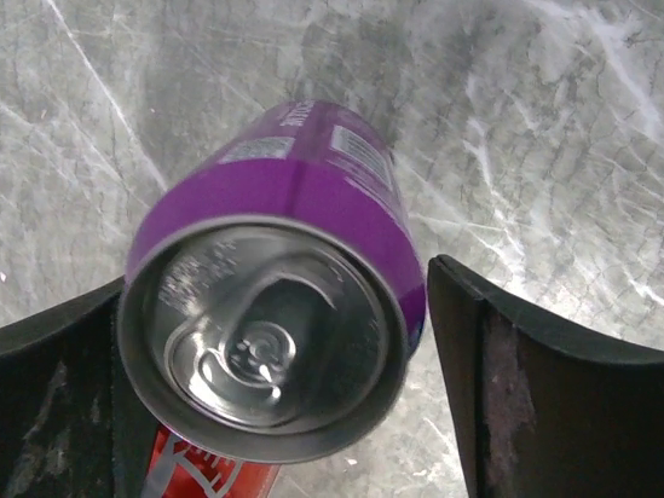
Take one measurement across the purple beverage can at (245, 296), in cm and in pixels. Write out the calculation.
True size ~ 6.5 cm
Edge pixels: (118, 332), (413, 249)
Size in the image = sqrt((413 - 118)**2 + (332 - 249)**2) = 306 px
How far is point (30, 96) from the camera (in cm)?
22.5
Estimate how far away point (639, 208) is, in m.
0.169
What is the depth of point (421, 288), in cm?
10.5
